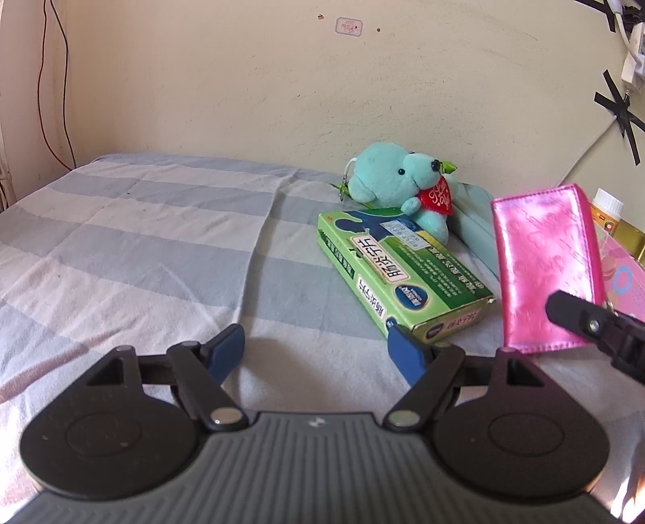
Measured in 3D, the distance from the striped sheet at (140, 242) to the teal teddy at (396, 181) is 23.3 cm.
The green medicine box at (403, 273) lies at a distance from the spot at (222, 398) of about 14.6 cm.
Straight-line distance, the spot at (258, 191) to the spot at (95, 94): 41.2 cm.
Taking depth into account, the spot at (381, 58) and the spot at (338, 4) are 9.9 cm apart.
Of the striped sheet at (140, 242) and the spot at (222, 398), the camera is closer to the spot at (222, 398).
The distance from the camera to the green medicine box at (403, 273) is 18.7 cm.
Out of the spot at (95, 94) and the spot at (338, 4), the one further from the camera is the spot at (95, 94).
